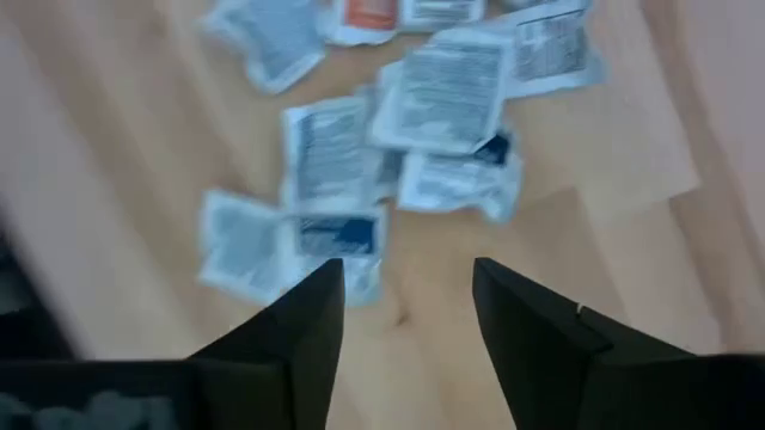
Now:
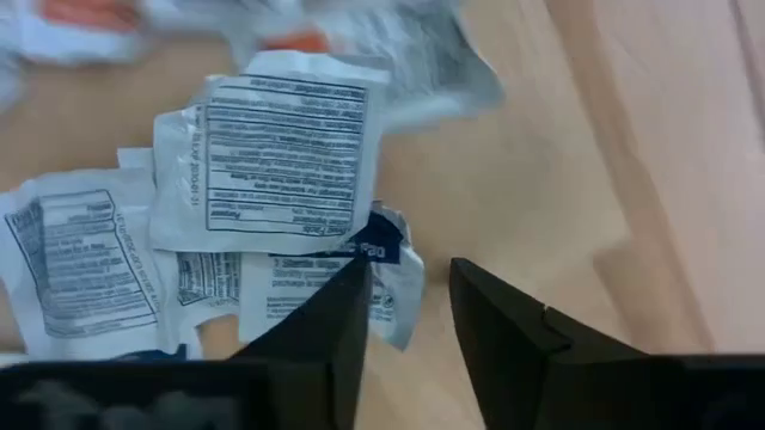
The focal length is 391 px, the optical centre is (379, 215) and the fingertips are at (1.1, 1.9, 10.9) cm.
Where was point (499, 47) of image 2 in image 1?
[607, 40]
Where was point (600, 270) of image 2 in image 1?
[674, 210]
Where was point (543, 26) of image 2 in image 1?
[638, 25]
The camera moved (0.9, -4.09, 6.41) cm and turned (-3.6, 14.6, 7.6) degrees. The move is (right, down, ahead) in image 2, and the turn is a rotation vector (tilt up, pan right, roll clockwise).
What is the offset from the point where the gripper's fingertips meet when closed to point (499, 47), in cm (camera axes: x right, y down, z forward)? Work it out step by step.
Same point in image 1: (607, 40)
Lens distortion: small, but there's too little parallax to triangulate reliably
Depth by eye ≈ 9.0 cm
Right of the camera = (x − centre x) × depth ÷ focal length = (499 − 379) × 9.0 ÷ 391 = 2.8 cm
Down from the camera = (y − centre y) × depth ÷ focal length = (47 − 215) × 9.0 ÷ 391 = -3.9 cm
From the fingertips = (right, down, depth) − fingertips = (2.8, -3.9, 9.0) − (1.1, 1.9, 10.9) = (1.7, -5.8, -1.9) cm
Would the fingertips close on that exact spot? no
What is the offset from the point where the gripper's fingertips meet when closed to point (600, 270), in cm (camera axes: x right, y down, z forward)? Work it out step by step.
Same point in image 1: (674, 210)
Lens distortion: small
With the camera's turn undone = (674, 210) rotated by (3.6, -14.6, -7.6) degrees = (538, 160)
Disparity in y = 160 − 270 = -110 px
Pixels from centre = 160 − 215 = -55 px
Depth = (focal length × move down − pixels from centre × move ahead) ÷ disparity = (391 × (-4.09) − (-55) × 6.41) ÷ (-110) = (-1599.19 − (-352.55)) ÷ (-110) = -1246.64 ÷ (-110) = 11.3 cm
Right of the camera = (x − centre x) × depth ÷ focal length = (600 − 379) × 11.3 ÷ 391 = 6.4 cm
Down from the camera = (y − centre y) × depth ÷ focal length = (270 − 215) × 11.3 ÷ 391 = 1.6 cm
From the fingertips = (right, down, depth) − fingertips = (6.4, 1.6, 11.3) − (1.1, 1.9, 10.9) = (5.3, -0.3, 0.4) cm
Would the fingertips close on that exact spot? no
